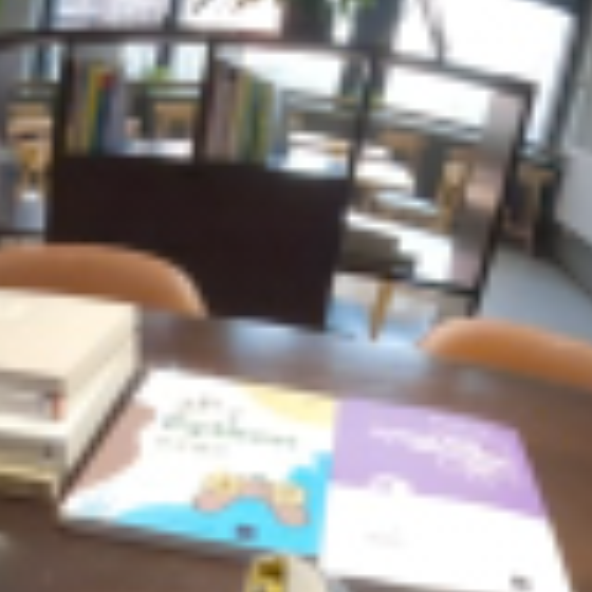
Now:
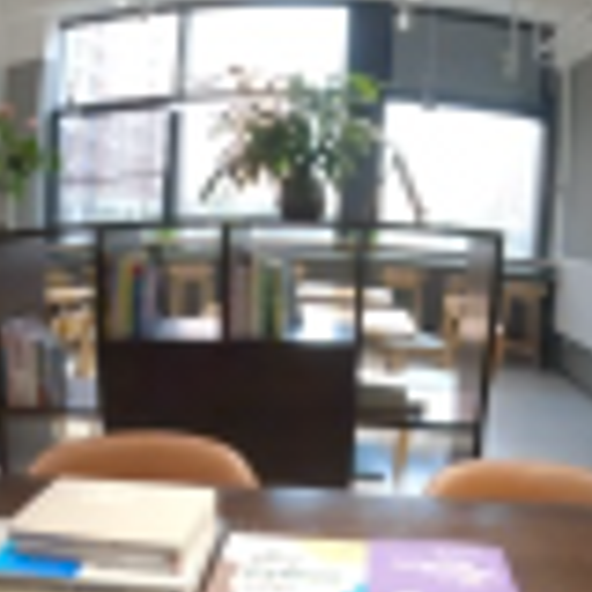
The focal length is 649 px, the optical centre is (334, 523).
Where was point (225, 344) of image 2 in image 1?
[197, 165]
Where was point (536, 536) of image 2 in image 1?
[559, 424]
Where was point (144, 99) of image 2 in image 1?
out of view
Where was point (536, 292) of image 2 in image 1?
[541, 177]
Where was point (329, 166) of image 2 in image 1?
out of view
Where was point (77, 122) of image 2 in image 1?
out of view
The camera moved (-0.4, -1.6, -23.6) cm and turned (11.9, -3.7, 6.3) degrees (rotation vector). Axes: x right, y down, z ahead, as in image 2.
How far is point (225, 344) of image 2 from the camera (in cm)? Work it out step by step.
Same point in image 1: (197, 165)
Lens distortion: too large to triangulate
Estimated depth ≈ 172.6 cm
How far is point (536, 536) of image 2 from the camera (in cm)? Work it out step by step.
Same point in image 1: (559, 424)
Lens distortion: too large to triangulate
Estimated depth ≈ 95.4 cm
